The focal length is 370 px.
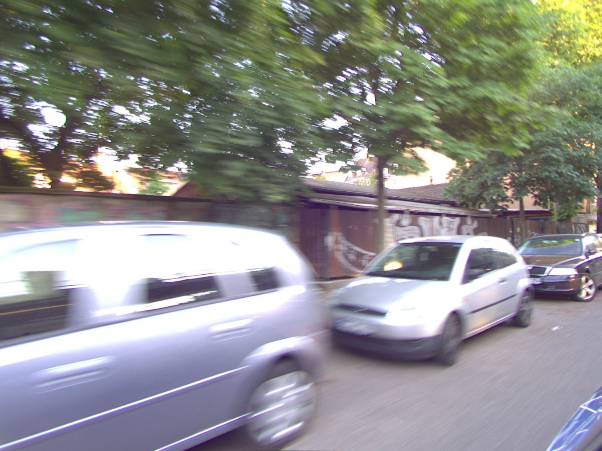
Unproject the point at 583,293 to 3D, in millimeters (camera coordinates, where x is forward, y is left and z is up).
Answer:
(8206, -6070, -1410)

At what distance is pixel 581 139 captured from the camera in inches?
558

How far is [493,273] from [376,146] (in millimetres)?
3172

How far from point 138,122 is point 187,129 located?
0.74 meters

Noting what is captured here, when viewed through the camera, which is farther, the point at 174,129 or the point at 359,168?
the point at 359,168

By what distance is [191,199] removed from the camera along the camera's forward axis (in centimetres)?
735

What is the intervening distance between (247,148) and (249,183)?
53 cm

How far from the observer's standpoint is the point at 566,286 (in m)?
8.03

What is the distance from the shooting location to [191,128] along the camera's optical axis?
516cm

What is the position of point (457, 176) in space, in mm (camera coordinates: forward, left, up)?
(18814, -7781, 2354)

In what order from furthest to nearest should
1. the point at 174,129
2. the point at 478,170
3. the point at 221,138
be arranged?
the point at 478,170 → the point at 174,129 → the point at 221,138

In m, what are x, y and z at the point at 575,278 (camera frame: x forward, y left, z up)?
(7.97, -5.74, -1.06)

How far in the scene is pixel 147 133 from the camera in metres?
5.24

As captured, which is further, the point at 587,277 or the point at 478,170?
the point at 478,170

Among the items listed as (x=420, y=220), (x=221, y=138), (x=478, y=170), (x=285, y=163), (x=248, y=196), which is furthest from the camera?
(x=478, y=170)

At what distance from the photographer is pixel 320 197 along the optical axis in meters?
8.98

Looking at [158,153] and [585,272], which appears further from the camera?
[585,272]

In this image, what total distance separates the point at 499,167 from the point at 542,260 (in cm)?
742

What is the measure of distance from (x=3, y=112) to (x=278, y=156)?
4.95m

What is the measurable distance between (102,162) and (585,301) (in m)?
13.9

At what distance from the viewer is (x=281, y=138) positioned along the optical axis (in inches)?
228

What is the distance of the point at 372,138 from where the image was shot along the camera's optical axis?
7064 millimetres

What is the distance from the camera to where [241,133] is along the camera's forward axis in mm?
4994
